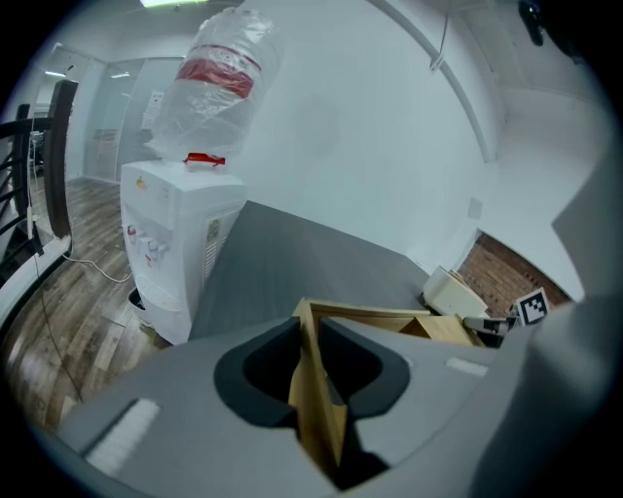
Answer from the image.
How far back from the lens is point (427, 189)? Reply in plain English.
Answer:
Point (427, 189) sits 0.741 meters from the camera.
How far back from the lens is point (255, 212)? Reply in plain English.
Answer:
Point (255, 212) sits 0.487 meters from the camera.
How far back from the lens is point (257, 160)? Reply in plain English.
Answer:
Point (257, 160) sits 0.495 meters from the camera.
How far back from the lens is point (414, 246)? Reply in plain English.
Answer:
Point (414, 246) sits 0.969 meters from the camera.
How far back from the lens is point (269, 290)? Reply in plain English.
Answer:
Point (269, 290) sits 0.225 meters from the camera.
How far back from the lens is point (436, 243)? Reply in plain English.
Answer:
Point (436, 243) sits 1.039 meters from the camera.
